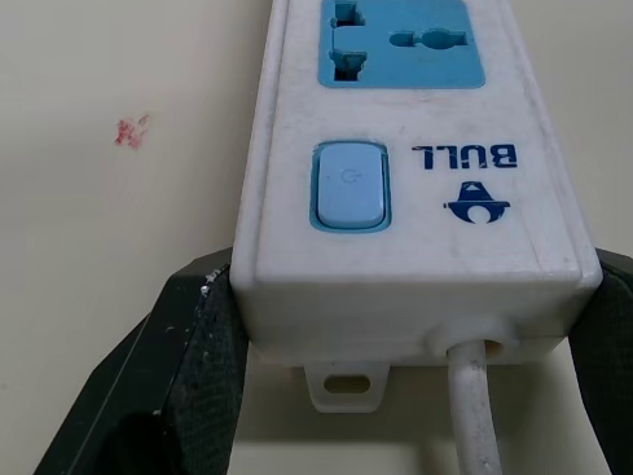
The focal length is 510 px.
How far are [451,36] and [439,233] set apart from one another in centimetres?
5.5

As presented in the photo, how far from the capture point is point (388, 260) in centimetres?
7.6

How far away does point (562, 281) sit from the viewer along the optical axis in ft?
0.243

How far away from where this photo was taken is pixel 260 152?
9.1 centimetres

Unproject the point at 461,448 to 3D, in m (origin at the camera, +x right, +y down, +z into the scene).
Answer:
(0.023, 0.034, 0.081)

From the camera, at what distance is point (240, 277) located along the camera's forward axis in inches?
3.06

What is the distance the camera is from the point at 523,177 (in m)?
0.084

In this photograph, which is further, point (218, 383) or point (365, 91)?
point (365, 91)

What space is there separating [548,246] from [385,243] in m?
0.025

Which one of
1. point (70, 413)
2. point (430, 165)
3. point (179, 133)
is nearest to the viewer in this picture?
point (70, 413)

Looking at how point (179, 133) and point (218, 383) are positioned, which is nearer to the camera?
point (218, 383)

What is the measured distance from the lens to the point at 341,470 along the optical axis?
0.095 metres

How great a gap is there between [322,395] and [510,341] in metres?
0.036

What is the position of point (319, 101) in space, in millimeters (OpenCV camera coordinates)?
(1, -26, 98)

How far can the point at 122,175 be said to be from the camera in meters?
0.138

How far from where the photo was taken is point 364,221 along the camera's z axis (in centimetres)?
8.0

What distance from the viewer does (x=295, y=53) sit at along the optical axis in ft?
0.350

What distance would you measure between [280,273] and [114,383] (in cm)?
2.6

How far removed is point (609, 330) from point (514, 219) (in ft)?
0.072

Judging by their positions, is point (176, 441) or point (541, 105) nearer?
point (176, 441)

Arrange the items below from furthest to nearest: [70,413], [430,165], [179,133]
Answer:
[179,133]
[430,165]
[70,413]

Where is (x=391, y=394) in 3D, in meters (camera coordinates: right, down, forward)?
(0.015, 0.032, 0.103)

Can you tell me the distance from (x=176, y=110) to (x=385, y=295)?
0.101 meters
